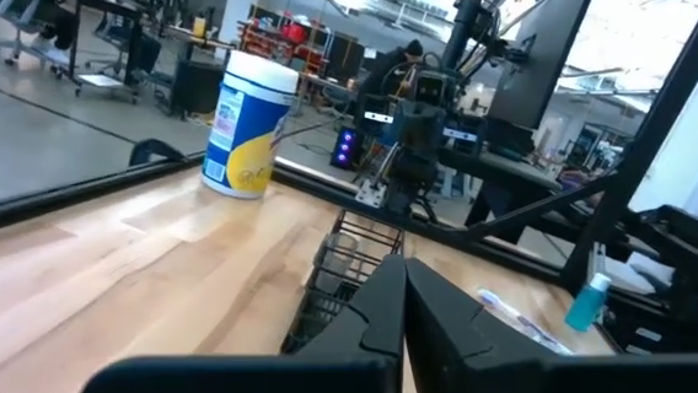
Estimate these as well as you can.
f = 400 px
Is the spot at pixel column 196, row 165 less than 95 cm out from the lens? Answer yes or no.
Yes.
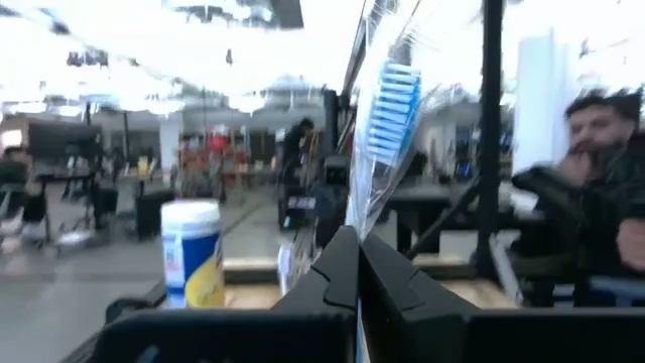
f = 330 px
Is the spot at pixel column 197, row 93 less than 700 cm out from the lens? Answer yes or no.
Yes.
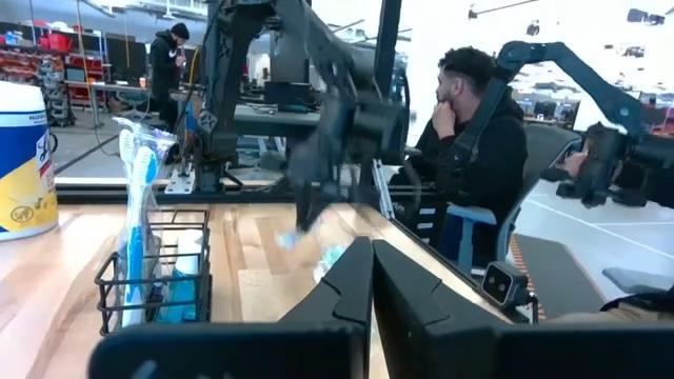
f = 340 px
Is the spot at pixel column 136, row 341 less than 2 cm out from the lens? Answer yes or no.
No.
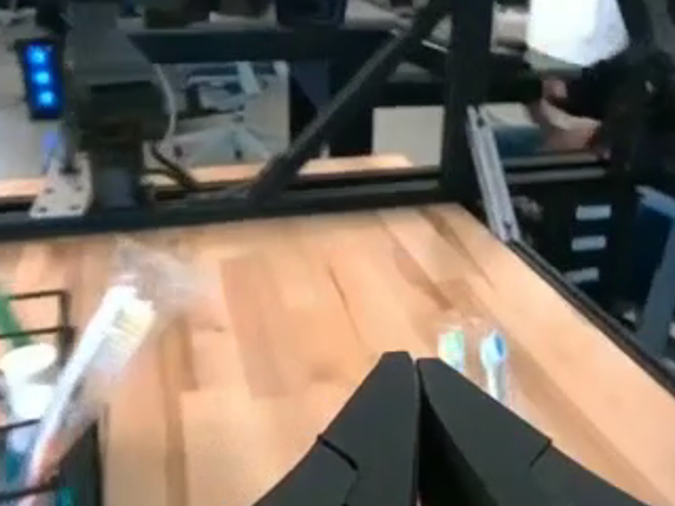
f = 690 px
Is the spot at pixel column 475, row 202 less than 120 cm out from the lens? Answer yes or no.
Yes.
